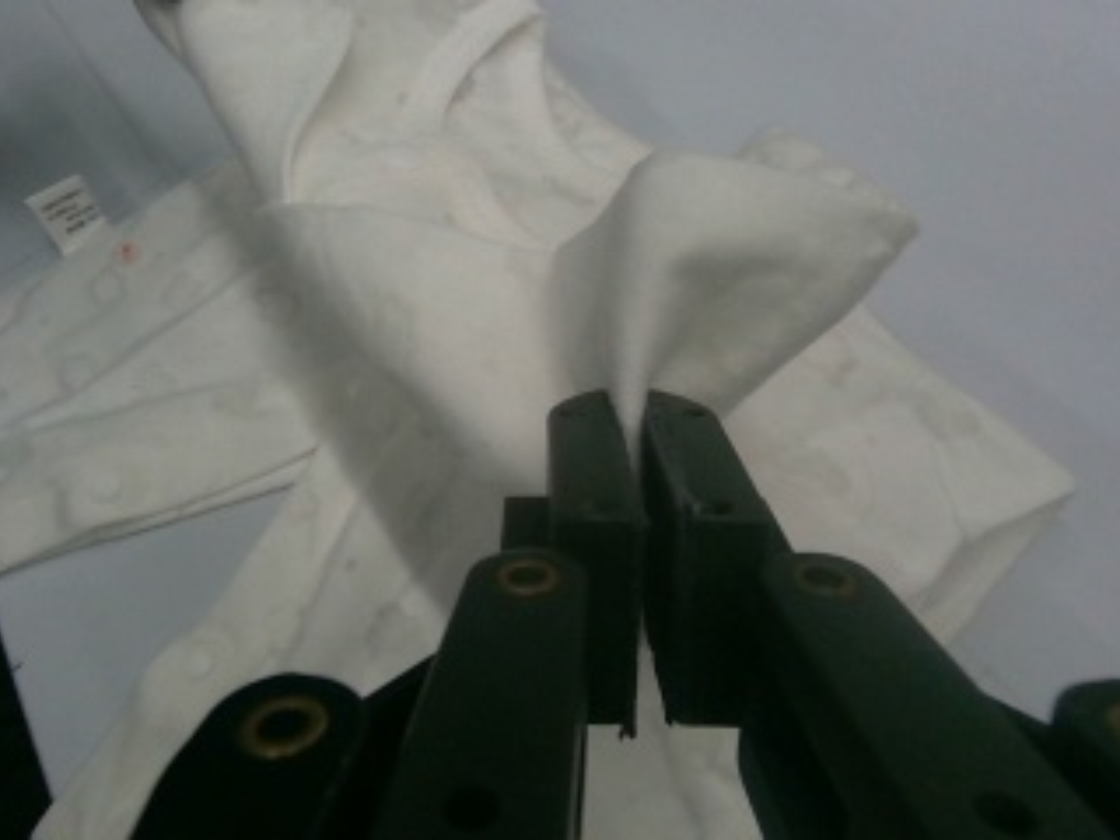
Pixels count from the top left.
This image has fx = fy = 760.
1. Give me the width of the small white label, please.
0.8in
2. How far is the small white label from me, looking through this camera?
10.8in
